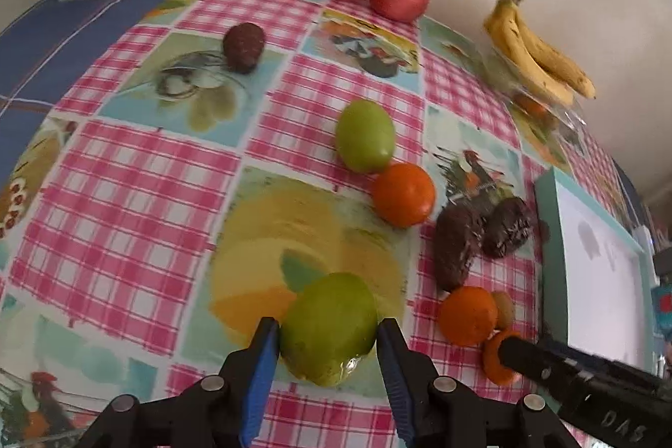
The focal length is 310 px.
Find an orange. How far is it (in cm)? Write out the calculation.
Position in the image: (404, 193)
Edge pixels: (381, 172), (426, 217)
Span in pixels = √((426 - 381)² + (217 - 172)²) = 64 px
True span ≈ 3.6 cm
Distance = focal length × true span / span in pixels = 310 × 3.6 / 64 = 17.4 cm
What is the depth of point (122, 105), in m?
0.163
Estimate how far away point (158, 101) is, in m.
0.173
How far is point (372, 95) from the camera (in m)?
0.226
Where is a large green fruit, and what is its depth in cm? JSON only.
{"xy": [328, 326], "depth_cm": 10.2}
